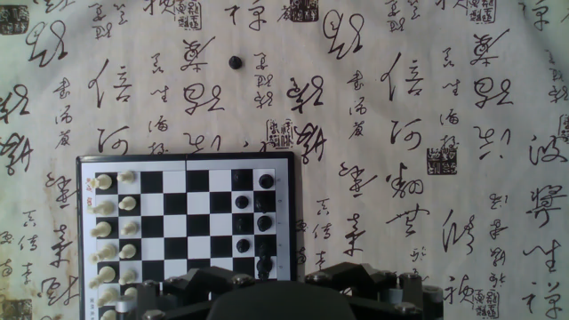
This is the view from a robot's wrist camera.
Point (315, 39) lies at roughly 42.7cm from the camera.
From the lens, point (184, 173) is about 41.2cm away.
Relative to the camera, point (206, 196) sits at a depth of 41.3cm.
